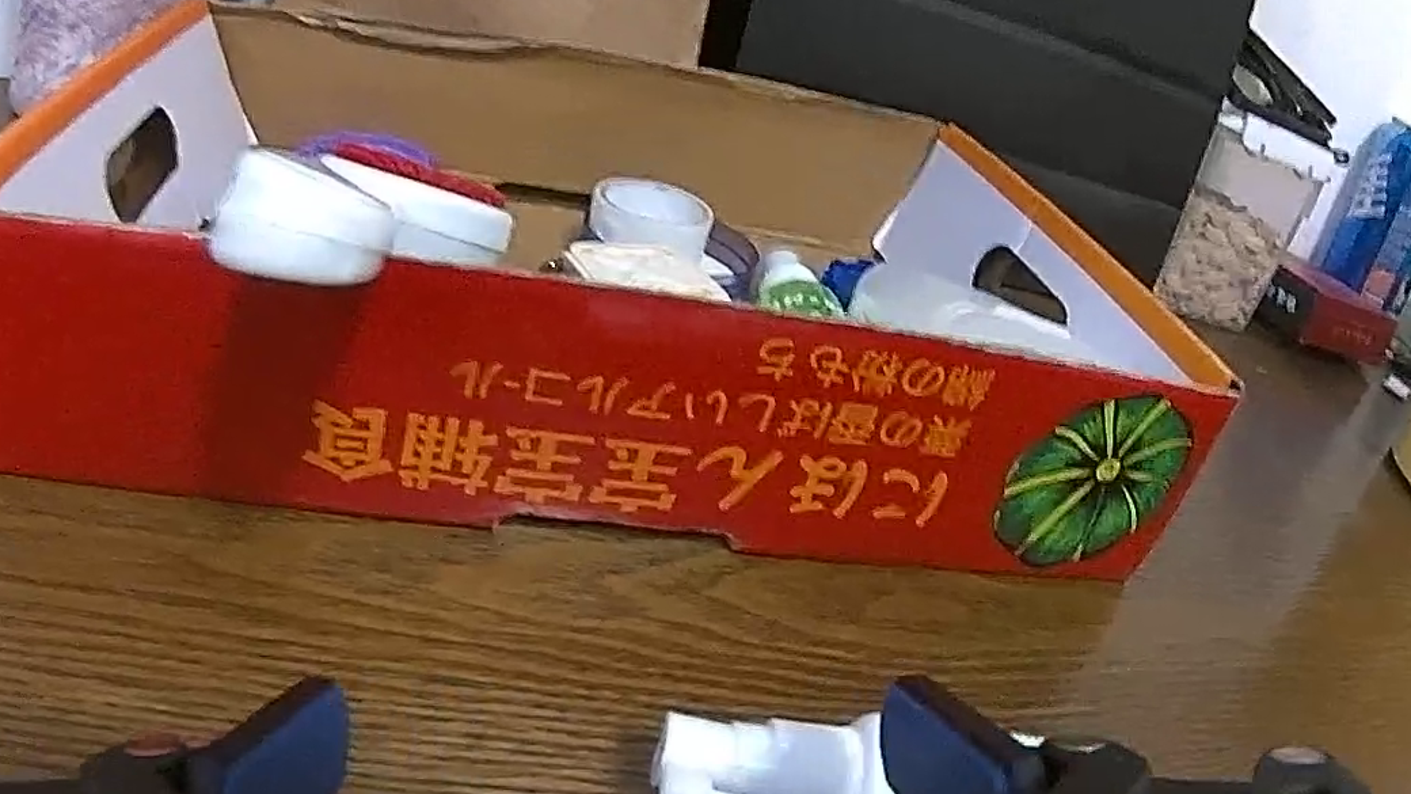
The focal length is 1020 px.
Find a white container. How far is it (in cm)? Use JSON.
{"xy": [286, 220], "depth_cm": 12.6}
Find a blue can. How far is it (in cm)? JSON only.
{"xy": [1395, 183], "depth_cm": 53.5}
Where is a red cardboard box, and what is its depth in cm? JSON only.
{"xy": [114, 354], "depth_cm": 19.5}
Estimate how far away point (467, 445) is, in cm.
22.0
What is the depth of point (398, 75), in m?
0.383
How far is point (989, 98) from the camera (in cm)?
42.2
